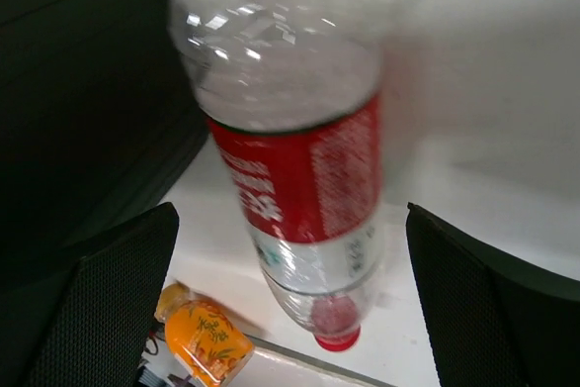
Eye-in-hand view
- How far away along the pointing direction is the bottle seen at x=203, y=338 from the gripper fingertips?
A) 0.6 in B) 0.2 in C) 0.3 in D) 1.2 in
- D
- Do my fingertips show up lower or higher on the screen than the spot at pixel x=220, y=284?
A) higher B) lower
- A
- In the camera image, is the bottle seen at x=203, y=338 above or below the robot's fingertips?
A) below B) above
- A
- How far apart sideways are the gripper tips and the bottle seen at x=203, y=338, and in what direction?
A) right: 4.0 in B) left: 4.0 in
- B
